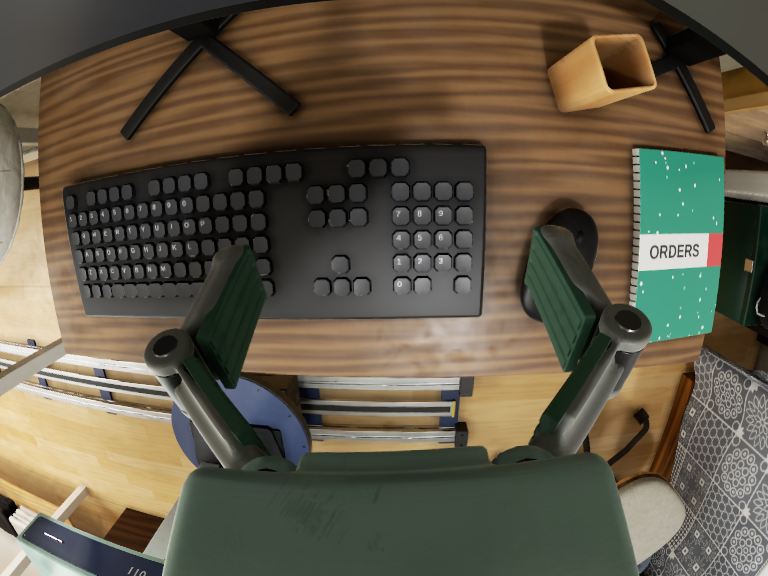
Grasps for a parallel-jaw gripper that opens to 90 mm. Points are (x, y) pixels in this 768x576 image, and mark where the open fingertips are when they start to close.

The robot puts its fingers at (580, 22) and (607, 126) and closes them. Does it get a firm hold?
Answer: Yes

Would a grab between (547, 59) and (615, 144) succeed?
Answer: No

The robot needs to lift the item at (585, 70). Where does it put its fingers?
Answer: [[567, 34], [641, 108]]

